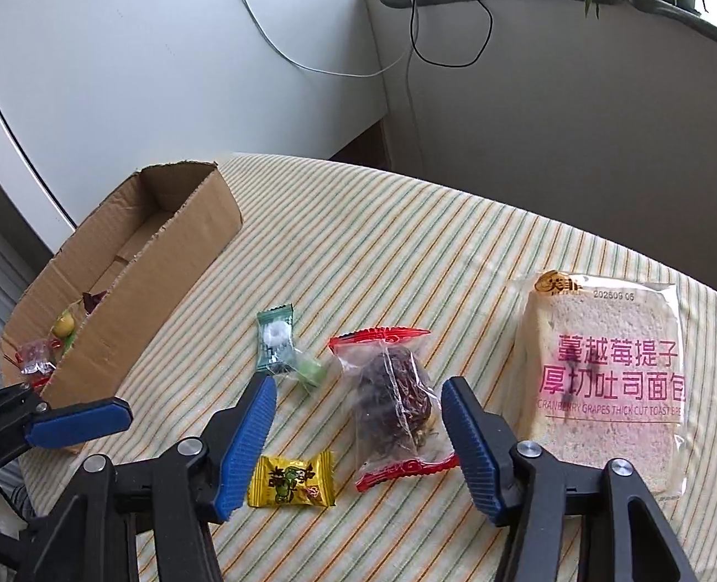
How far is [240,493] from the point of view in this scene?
0.07 metres

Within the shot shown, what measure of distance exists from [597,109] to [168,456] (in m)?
0.61

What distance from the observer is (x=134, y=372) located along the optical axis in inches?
8.11

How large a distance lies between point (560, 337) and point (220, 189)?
0.819ft

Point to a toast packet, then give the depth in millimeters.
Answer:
[608,377], 110 millimeters

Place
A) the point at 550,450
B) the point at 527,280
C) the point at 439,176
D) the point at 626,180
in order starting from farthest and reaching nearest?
the point at 439,176 > the point at 626,180 > the point at 527,280 > the point at 550,450

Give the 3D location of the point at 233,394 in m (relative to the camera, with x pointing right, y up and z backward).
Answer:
(-0.073, -0.060, -0.183)

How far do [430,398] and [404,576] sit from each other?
0.274 ft

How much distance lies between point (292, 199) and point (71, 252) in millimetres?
244

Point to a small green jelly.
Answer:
(312,374)

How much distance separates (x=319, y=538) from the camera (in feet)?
0.41

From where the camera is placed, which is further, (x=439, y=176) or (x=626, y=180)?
(x=439, y=176)

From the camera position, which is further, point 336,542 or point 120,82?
point 120,82

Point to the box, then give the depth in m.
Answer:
(177, 277), 0.230 m

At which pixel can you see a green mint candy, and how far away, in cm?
(276, 344), 19.4 cm

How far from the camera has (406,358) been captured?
0.482 ft

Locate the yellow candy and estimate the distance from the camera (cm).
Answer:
(293, 482), 13.7 cm

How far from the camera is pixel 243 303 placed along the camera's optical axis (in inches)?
8.89

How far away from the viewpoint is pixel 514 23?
0.36 meters

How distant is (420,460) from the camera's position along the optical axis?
13.3 cm

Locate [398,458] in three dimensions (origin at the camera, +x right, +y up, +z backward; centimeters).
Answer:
(1.7, -7.2, -13.4)

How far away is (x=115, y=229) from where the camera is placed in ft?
0.99
